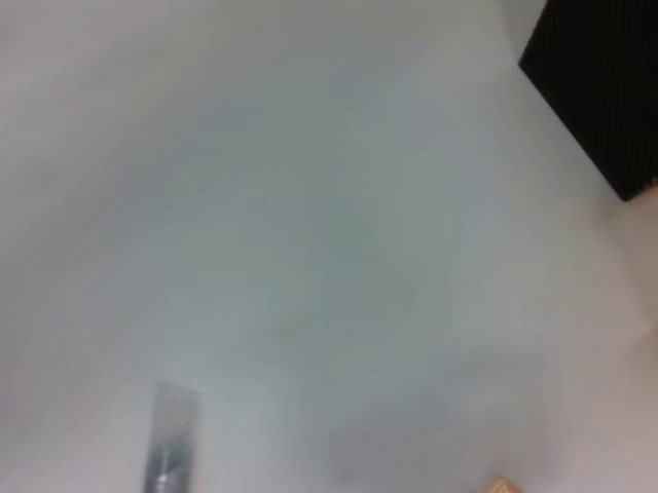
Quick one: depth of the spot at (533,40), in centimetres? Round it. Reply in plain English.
The estimated depth of the spot at (533,40) from the camera is 24 centimetres.
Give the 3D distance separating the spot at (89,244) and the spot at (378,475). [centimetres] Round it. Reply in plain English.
A string stretched from the spot at (89,244) to the spot at (378,475) would measure 14 centimetres.
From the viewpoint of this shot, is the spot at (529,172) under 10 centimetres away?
No
